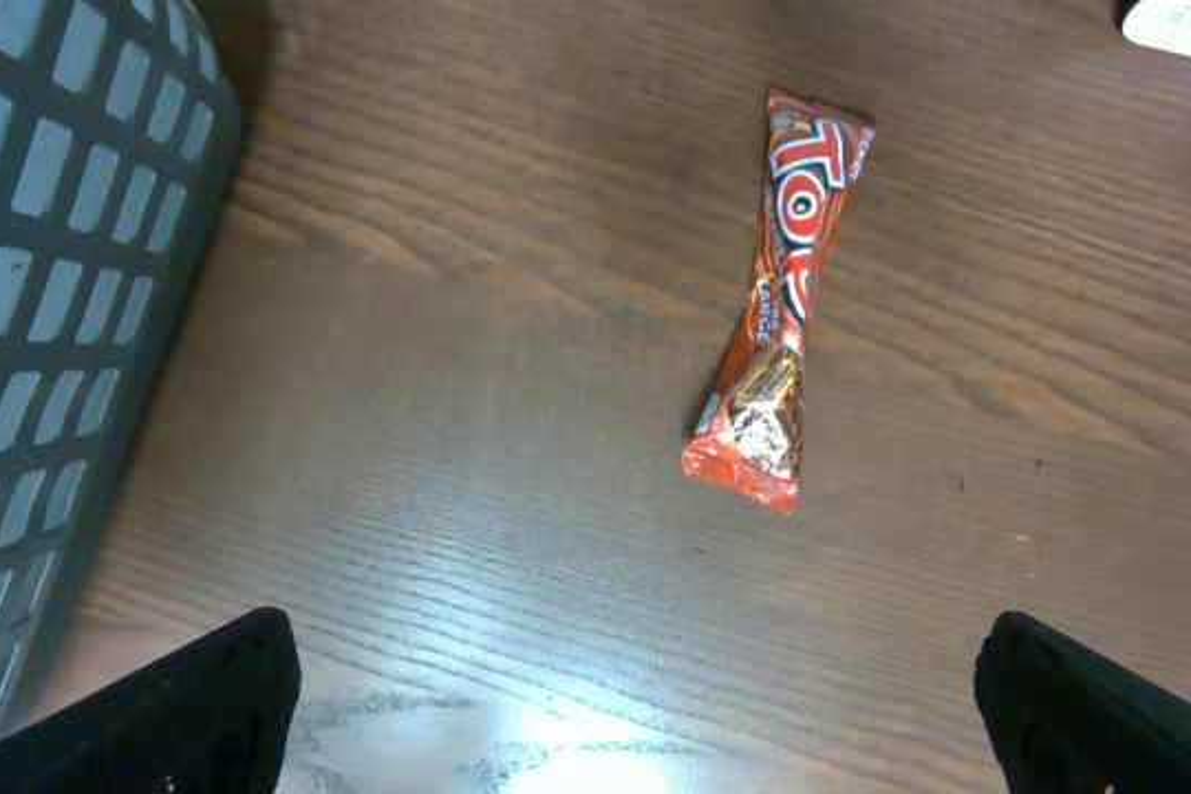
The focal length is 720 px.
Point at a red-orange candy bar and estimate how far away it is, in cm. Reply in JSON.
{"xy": [744, 448], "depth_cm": 30.3}
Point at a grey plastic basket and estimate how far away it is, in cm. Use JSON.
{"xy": [82, 129], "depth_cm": 20.4}
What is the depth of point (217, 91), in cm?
27.3
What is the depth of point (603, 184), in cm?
32.3
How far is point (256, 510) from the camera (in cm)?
31.8
